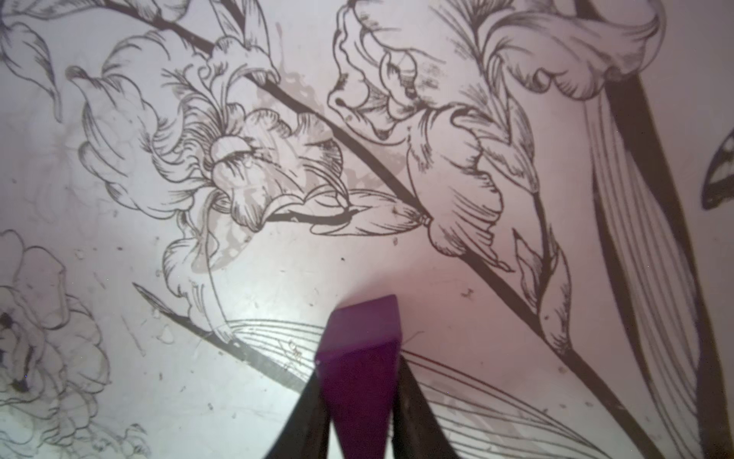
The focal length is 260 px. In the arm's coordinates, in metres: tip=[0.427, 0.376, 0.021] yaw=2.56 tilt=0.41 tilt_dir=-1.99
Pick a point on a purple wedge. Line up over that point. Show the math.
Purple wedge: pixel (361, 334)
Spot straight below the gripper: (362, 371)
Offset right in the picture ≈ 0.001 m
Offset up in the picture ≈ 0.021 m
Picture right, in the arm's axes = (cos(yaw), sin(yaw)) = (cos(2.56), sin(2.56)) = (-0.836, 0.549)
Picture up, in the arm's axes = (-sin(yaw), cos(yaw)) = (-0.549, -0.836)
Move = offset right * picture right + offset up * picture up = 0.001 * (-0.836, 0.549) + 0.021 * (-0.549, -0.836) = (-0.012, -0.017) m
New position = tip + move = (0.427, 0.376) + (-0.012, -0.017) = (0.415, 0.359) m
Distance to move = sqrt((-0.012)^2 + (-0.017)^2) = 0.021 m
Already lined up (within 0.02 m)? 0.021 >= 0.02, so no
